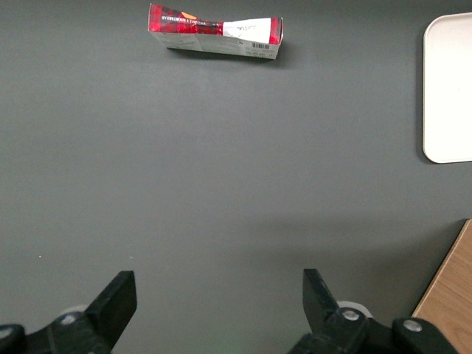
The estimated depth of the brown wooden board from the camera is 551 mm.
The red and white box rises 119 mm from the table.
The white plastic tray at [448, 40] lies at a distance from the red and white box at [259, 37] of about 361 mm.
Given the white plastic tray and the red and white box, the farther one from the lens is the white plastic tray.
